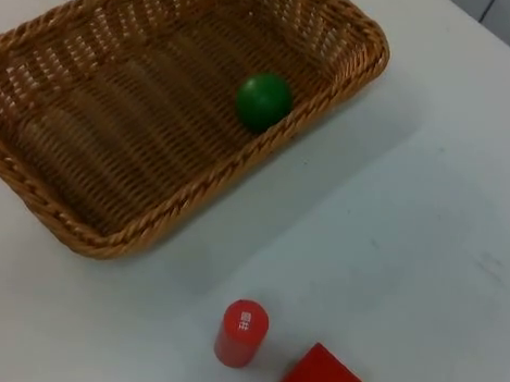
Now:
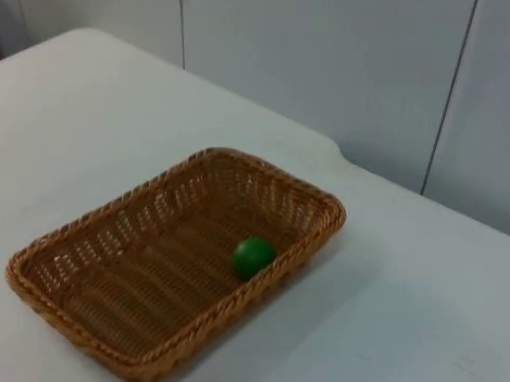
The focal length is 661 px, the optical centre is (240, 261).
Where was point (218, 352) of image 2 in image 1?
[205, 216]
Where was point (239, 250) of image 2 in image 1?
[247, 88]
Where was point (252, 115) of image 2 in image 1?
out of view
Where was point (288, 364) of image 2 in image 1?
[287, 242]
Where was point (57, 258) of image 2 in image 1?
[10, 69]
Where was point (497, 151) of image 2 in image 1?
out of view
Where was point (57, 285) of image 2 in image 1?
[10, 104]
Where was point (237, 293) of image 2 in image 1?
[238, 157]
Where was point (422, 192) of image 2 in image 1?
[482, 19]
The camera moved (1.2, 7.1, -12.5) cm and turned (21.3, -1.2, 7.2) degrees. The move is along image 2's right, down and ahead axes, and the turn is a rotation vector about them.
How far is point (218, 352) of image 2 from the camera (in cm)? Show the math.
Same point in image 1: (205, 216)
Lens distortion: small
Corrected for the turn = (205, 216) rotated by (-21.3, 1.2, -7.2) degrees = (228, 472)
Shift in y = 472 − 352 = 120 px
Pixels from centre = 472 − 261 = 211 px
Depth = (focal length × move down − pixels from centre × move ahead) / shift = (661 × 7.1 − 211 × (-12.5)) / 120 = (4693.1 − (-2637.5)) / 120 = 7330.6 / 120 = 61.1 cm
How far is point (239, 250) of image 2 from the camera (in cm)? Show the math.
Same point in image 1: (247, 88)
Lens distortion: small
Corrected for the turn = (247, 88) rotated by (-21.3, 1.2, -7.2) degrees = (255, 337)
Shift in y = 337 − 250 = 87 px
Pixels from centre = 337 − 261 = 76 px
Depth = (focal length × move down − pixels from centre × move ahead) / shift = (661 × 7.1 − 76 × (-12.5)) / 87 = (4693.1 − (-950)) / 87 = 5643.1 / 87 = 64.9 cm
